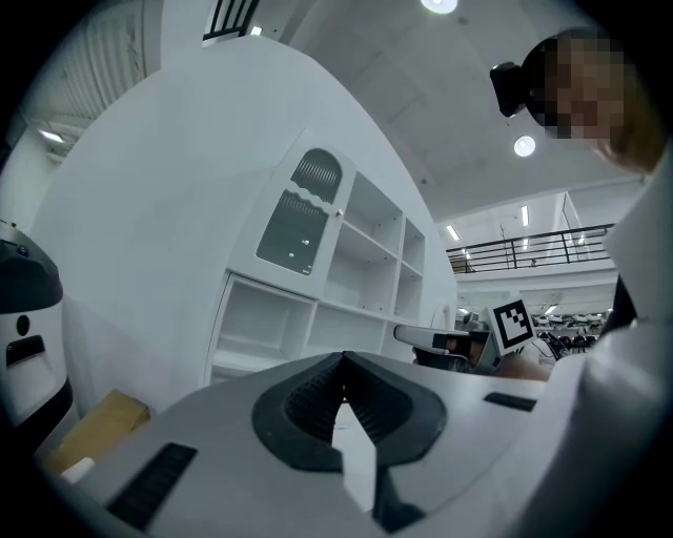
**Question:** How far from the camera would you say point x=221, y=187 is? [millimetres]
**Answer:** 559 mm from the camera.

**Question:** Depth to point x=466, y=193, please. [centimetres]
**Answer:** I'd estimate 389.7 cm.

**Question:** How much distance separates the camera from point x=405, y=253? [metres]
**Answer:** The depth is 1.118 m.

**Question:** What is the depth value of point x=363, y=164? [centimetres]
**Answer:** Around 111.0 cm.

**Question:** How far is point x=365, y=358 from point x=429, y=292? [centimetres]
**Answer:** Somewhere around 169.8 cm.

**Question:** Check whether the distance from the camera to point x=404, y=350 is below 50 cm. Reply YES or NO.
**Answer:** NO.

